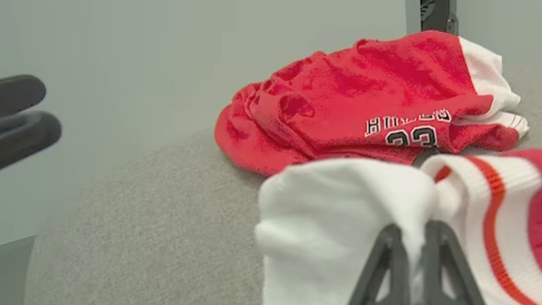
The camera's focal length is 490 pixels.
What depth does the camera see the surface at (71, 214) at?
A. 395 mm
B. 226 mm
A. 395 mm
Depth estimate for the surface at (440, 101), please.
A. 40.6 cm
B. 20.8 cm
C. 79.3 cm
A. 40.6 cm
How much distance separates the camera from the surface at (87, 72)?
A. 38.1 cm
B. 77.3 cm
B. 77.3 cm
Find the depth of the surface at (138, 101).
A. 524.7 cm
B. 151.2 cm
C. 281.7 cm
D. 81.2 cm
D. 81.2 cm
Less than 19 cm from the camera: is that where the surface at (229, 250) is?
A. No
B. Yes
A. No
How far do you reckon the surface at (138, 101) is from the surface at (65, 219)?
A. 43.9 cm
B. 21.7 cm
A. 43.9 cm
